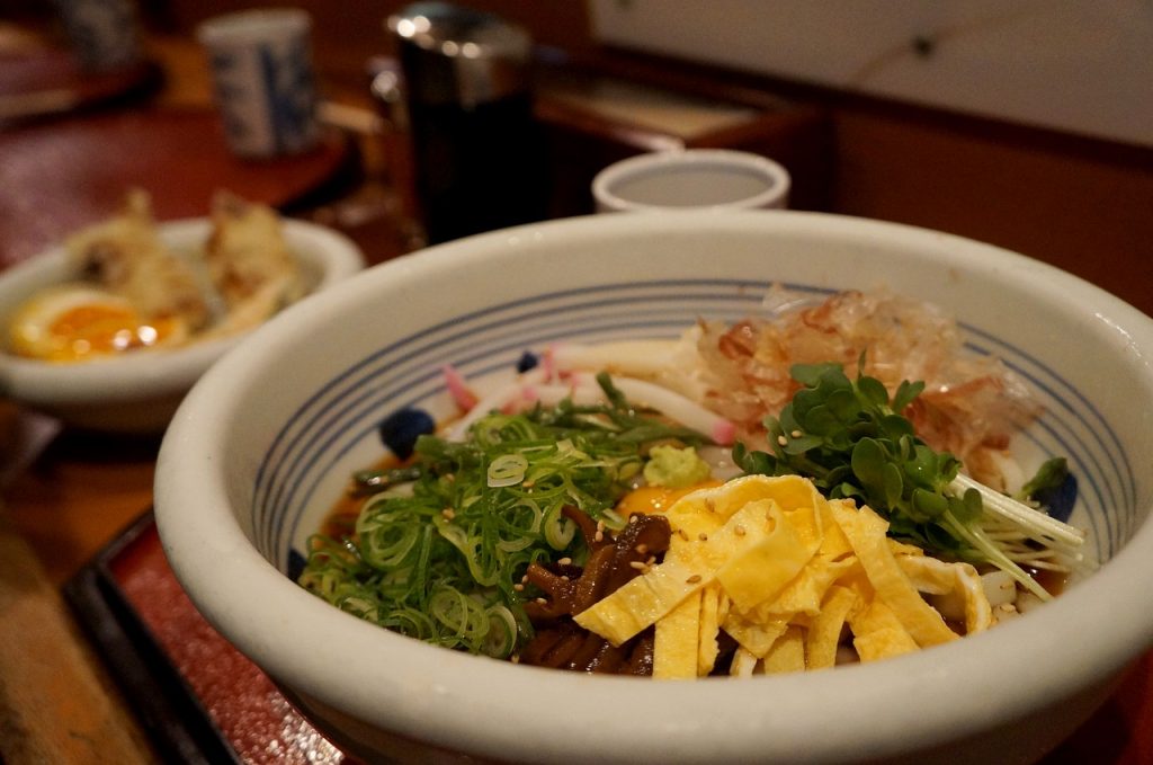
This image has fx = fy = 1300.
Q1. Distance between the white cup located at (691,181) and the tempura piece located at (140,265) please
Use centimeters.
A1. ~21.6 cm

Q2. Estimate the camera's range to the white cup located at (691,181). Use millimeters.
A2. ~445 mm

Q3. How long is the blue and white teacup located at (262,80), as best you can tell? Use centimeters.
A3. ~7.3 cm

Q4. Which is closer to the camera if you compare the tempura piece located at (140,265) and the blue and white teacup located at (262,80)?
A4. the tempura piece

